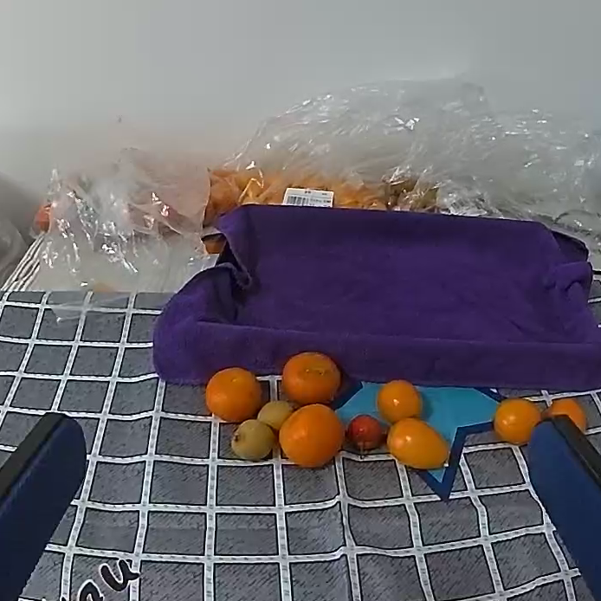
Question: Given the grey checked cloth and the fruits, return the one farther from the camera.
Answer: The fruits

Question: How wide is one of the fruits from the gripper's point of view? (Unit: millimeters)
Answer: 41 mm

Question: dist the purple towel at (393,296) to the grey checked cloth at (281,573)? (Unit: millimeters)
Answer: 281 mm

